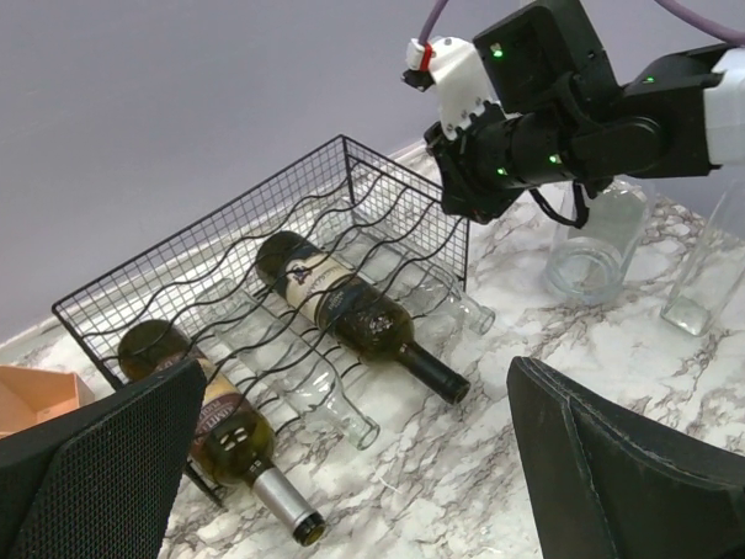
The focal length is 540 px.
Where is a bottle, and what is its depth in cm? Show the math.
Pixel: (232, 446)
Edge pixels: (195, 461), (252, 408)
Size in pixels = √((252 - 195)² + (461 - 408)²) = 78 px
Physical size ≈ 6.6 cm
Depth = focal length × physical size / size in pixels = 540 × 6.6 / 78 = 45.7 cm
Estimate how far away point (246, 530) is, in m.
0.492
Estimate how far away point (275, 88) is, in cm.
67.5
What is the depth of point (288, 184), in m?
0.779
